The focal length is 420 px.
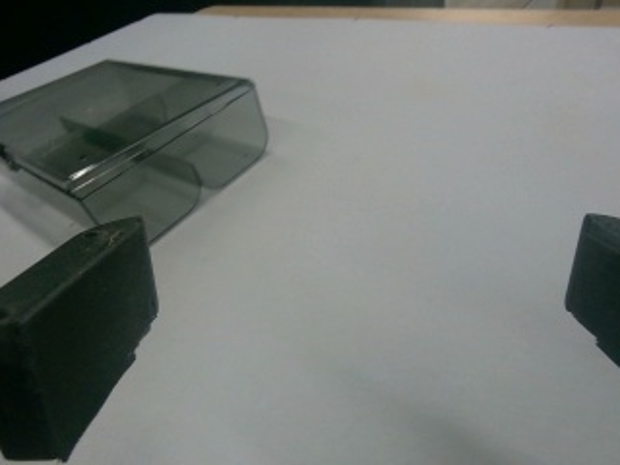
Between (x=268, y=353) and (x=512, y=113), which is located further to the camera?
(x=512, y=113)

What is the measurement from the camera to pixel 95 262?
0.073 m

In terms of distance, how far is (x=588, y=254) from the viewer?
0.235 ft

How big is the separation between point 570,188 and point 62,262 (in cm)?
21.4

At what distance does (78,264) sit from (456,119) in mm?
252

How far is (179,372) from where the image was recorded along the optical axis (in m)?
0.171

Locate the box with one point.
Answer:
(124, 136)

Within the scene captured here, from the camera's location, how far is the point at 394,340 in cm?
16.0

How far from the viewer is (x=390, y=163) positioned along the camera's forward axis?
249mm

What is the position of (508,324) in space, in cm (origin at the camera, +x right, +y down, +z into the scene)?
(7.5, 3.5, 15.4)

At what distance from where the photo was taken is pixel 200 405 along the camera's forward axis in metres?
0.158

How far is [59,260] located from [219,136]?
18.9cm

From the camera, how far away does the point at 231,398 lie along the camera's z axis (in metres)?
0.158

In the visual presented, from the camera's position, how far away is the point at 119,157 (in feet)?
0.703

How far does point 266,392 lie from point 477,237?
0.114 m

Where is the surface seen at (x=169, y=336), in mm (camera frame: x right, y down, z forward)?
(-61, 45, 187)

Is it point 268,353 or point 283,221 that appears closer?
point 268,353

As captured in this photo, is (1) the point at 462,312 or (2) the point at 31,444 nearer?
(2) the point at 31,444
